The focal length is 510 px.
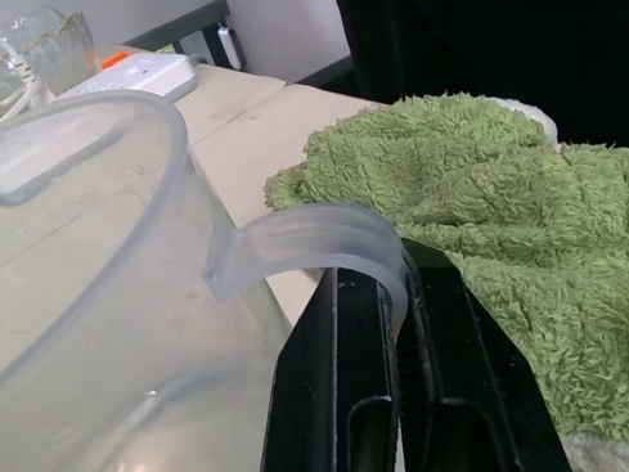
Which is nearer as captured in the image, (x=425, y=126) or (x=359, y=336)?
(x=359, y=336)

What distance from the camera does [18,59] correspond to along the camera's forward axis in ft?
1.58

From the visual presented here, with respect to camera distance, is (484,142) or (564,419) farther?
(484,142)

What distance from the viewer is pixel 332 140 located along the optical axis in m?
0.21

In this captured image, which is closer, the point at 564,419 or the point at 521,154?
the point at 564,419

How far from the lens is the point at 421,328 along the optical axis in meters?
0.07

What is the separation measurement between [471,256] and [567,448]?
0.06m

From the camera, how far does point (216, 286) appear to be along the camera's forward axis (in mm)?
88

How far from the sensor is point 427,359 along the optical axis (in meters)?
0.06

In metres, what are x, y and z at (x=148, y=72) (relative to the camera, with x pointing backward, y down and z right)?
(-0.427, -0.137, -0.139)

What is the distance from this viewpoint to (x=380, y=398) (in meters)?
0.06

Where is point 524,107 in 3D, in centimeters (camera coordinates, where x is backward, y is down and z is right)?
(-19.6, -5.0, 8.2)

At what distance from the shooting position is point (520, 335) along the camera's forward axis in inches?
5.06

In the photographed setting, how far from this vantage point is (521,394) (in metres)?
0.06

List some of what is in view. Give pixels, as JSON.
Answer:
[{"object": "small clear tub", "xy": [73, 354]}]

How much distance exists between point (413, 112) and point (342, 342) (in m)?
0.16

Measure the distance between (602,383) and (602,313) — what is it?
0.02m

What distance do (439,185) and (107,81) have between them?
380 millimetres
